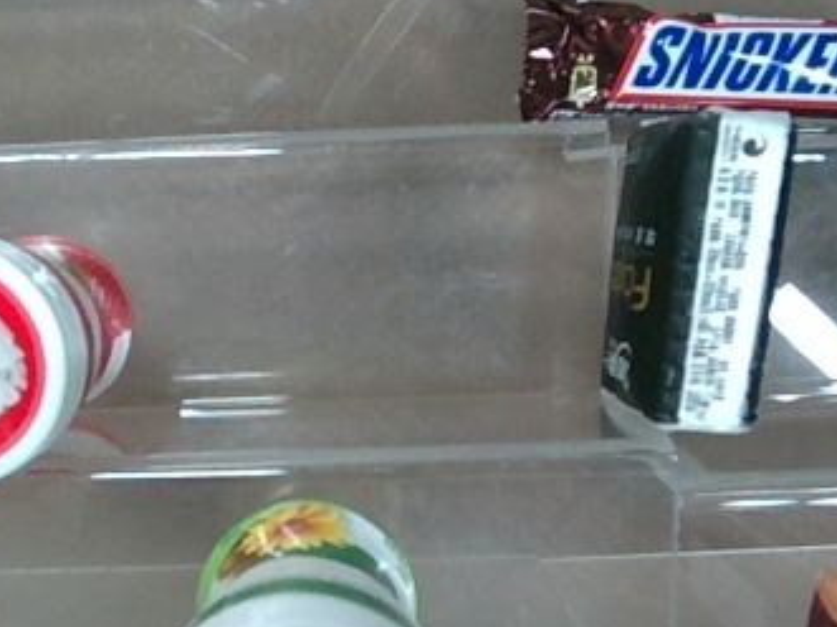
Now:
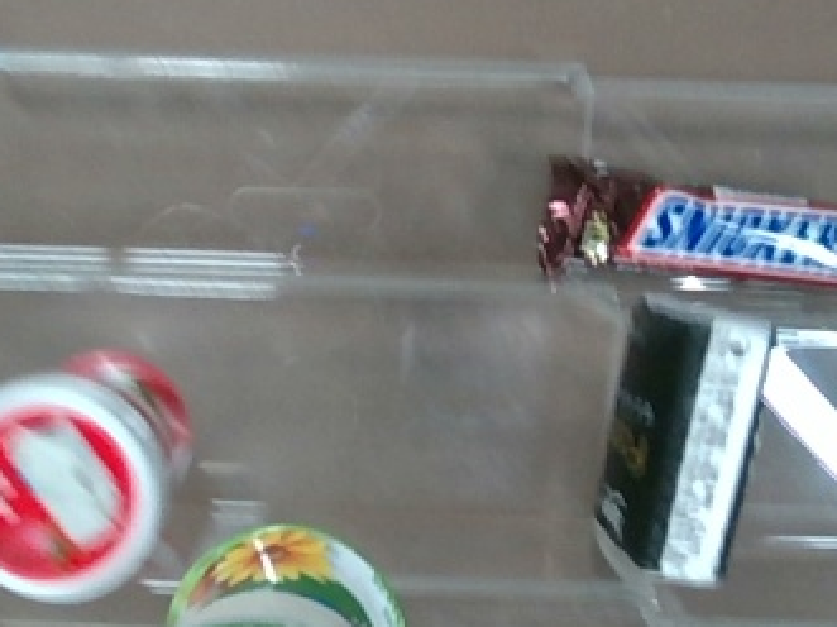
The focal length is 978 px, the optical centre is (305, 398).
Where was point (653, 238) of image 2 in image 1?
[649, 77]
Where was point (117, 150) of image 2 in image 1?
[47, 35]
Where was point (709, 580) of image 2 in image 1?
[737, 429]
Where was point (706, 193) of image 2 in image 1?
[706, 21]
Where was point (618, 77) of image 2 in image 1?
out of view
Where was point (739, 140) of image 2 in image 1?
out of view
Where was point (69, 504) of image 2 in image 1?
out of view
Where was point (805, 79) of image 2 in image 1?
out of view
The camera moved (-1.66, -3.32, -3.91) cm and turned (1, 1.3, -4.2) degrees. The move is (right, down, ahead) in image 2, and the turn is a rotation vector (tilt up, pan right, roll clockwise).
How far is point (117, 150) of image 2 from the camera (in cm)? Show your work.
Same point in image 1: (47, 35)
Lens distortion: small
With the camera's turn undone = (47, 35) rotated by (-1, -1.3, 4.2) degrees = (52, 34)
Shift in y = 34 - 150 = -116 px
Pixels from centre = 34 - 398 = -364 px
Depth = (focal length * move down - pixels from centre * move ahead) / shift = (978 * (-3.32) - (-364) * (-3.91)) / (-116) = (-3246.96 - 1423.24) / (-116) = -4670.2 / (-116) = 40.3 cm
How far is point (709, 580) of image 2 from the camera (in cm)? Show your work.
Same point in image 1: (737, 429)
Lens distortion: small
With the camera's turn undone = (737, 429) rotated by (-1, -1.3, 4.2) degrees = (707, 476)
Shift in y = 476 - 580 = -104 px
Pixels from centre = 476 - 398 = 78 px
Depth = (focal length * move down - pixels from centre * move ahead) / shift = (978 * (-3.32) - 78 * (-3.91)) / (-104) = (-3246.96 - (-304.98)) / (-104) = -2941.98 / (-104) = 28.3 cm
